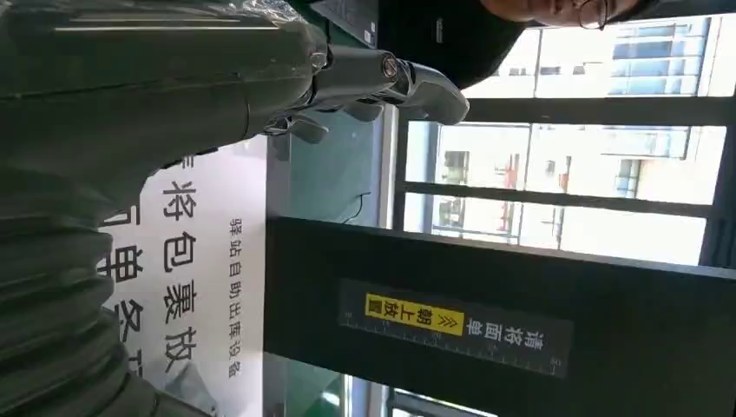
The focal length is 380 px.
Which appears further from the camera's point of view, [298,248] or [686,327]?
[298,248]

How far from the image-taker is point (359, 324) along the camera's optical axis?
334mm

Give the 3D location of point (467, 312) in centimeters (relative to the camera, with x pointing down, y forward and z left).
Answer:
(8.1, 30.0, -8.0)

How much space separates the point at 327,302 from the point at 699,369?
0.274 metres

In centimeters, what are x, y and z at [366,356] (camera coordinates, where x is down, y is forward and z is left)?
(12.9, 33.3, 0.0)

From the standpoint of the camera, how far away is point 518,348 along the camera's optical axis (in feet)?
0.944

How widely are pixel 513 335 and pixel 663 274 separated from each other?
10.9cm

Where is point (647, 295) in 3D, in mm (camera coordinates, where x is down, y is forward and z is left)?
(58, 256, -193)

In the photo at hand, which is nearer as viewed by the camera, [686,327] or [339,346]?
[686,327]

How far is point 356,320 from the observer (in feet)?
1.098

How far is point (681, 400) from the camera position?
252mm

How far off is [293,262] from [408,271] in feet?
0.361

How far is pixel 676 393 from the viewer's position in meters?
0.253

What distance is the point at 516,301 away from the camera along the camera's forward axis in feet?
0.938

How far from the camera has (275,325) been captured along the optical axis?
0.364m

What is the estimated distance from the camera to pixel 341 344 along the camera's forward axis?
1.118 feet

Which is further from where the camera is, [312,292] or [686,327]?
[312,292]

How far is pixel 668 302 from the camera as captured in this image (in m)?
0.252

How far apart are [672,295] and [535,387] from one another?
0.114 meters

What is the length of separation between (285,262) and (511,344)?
0.207m

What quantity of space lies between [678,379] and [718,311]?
52 mm
